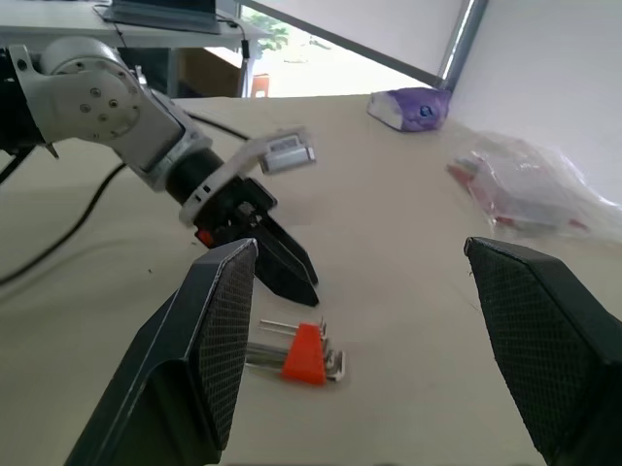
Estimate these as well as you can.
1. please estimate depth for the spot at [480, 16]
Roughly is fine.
0.79 meters
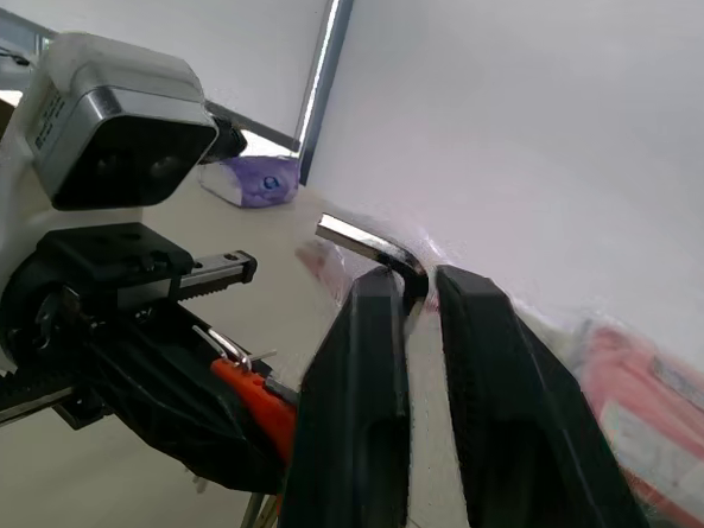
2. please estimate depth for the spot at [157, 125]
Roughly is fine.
0.13 meters
